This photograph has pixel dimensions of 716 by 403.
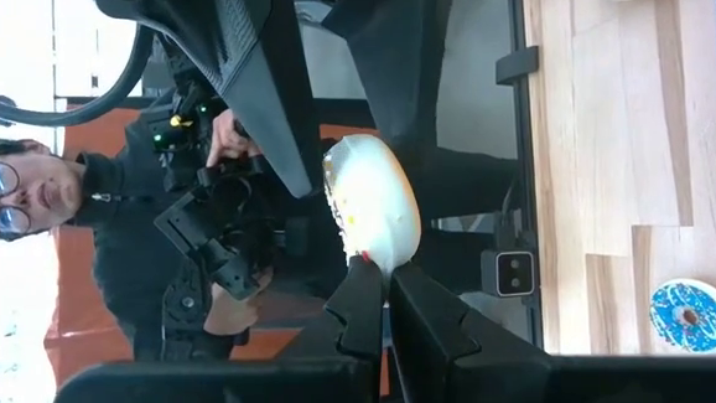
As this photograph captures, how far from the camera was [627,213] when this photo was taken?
330mm

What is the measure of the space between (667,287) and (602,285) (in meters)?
0.06

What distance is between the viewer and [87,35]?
2.58 m

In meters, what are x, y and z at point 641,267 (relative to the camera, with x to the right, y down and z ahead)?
(0.223, 0.052, 0.321)

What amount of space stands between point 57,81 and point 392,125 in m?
3.21

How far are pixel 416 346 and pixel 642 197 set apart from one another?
324mm

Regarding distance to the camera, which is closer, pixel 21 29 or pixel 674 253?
pixel 674 253

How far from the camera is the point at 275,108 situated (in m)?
0.09

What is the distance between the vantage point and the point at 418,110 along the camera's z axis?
0.12 m

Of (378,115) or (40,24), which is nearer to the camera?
(378,115)

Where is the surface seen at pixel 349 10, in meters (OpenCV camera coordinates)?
(-0.003, -0.069, 0.144)

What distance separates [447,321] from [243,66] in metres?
0.07

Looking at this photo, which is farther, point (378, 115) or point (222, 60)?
point (378, 115)

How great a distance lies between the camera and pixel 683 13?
0.950ft

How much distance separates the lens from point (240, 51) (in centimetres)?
9.3

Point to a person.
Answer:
(97,227)

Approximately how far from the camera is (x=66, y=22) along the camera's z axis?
2.54 m

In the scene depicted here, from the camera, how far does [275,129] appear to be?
0.10 metres
